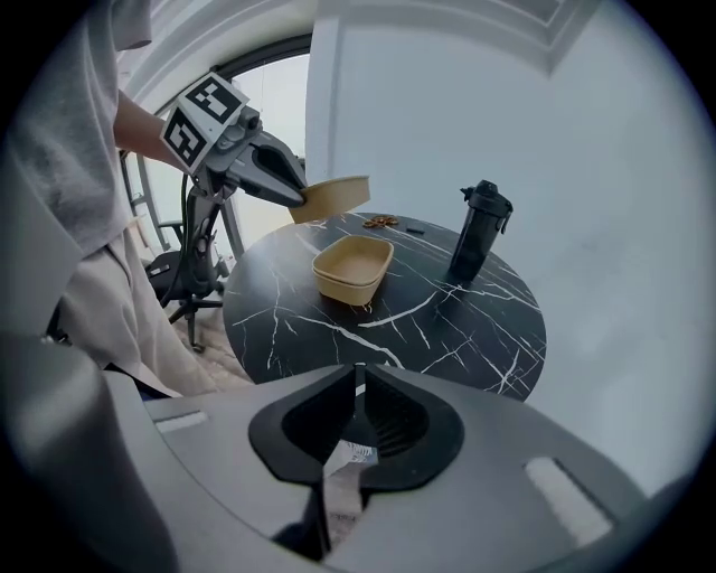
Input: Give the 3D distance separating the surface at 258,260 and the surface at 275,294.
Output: 5.8 in
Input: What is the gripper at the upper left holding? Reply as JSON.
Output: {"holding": "tan container"}
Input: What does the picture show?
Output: A fisheye view shows a round black marble-patterned table with a tan container and a black bottle on it, while a person uses a hand-held gripper to hold another tan container.
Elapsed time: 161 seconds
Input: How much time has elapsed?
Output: The elapsed time is 161 seconds.
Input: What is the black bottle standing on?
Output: On the black marble-patterned table
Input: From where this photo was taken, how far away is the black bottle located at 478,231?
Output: 11.9 in
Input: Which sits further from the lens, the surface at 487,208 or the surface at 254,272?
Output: the surface at 254,272
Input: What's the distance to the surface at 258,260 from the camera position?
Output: 14.6 in
